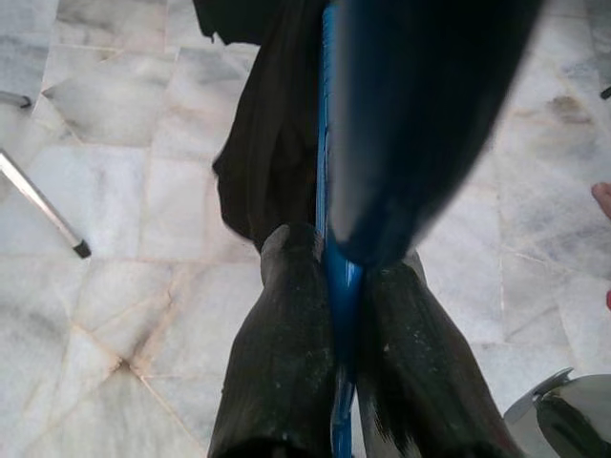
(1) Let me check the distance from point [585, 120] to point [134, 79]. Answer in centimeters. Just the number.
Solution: 121.2
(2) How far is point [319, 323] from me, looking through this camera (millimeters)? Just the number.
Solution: 62
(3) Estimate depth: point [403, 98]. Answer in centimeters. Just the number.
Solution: 10.4
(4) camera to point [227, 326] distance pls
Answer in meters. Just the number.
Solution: 0.810
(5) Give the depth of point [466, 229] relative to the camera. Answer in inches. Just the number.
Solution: 35.6
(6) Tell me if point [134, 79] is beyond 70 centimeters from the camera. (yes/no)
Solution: Yes
